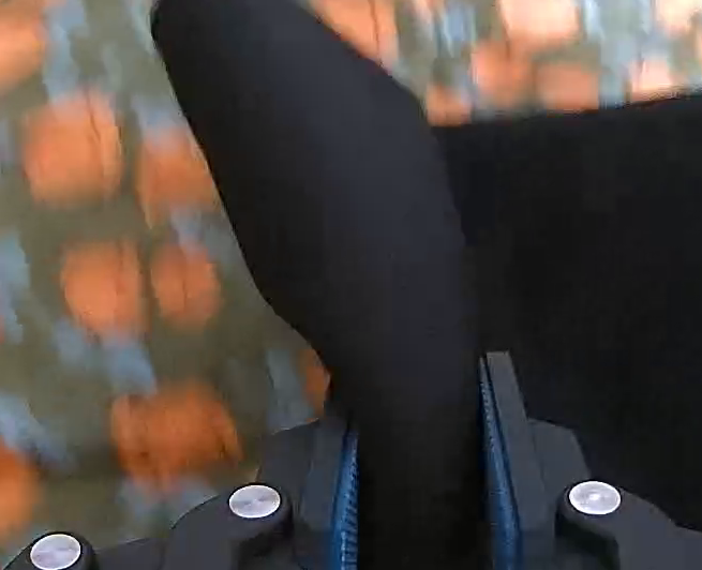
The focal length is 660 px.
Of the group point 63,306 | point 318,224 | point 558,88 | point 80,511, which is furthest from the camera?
point 558,88

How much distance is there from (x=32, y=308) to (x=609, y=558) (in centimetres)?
23.4

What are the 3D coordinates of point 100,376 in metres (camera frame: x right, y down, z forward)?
(-0.094, 0.036, 0.236)

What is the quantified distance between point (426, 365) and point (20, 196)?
0.230 metres

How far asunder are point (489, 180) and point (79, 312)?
165 mm

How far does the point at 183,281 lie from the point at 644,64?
10.83 inches

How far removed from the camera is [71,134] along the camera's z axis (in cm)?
28.0

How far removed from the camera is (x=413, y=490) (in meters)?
0.099

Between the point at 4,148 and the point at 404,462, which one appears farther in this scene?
the point at 4,148

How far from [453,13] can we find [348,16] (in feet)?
0.198

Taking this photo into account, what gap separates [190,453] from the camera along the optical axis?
9.04 inches

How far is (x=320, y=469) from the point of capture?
9.0cm

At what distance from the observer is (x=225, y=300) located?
0.841 ft

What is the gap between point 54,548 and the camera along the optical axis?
0.071 meters

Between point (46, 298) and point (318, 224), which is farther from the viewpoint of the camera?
point (46, 298)

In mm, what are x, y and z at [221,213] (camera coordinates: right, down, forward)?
(-54, -29, 272)

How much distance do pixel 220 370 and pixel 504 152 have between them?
5.30 inches

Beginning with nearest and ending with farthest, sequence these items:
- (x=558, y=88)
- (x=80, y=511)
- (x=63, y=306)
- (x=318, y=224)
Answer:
(x=318, y=224) < (x=80, y=511) < (x=63, y=306) < (x=558, y=88)

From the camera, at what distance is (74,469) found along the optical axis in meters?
0.220

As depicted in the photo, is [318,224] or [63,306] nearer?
[318,224]

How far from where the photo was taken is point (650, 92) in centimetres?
32.8

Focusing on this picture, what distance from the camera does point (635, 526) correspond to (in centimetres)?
7.0

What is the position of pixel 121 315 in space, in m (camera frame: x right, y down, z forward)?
(-0.089, 0.013, 0.247)
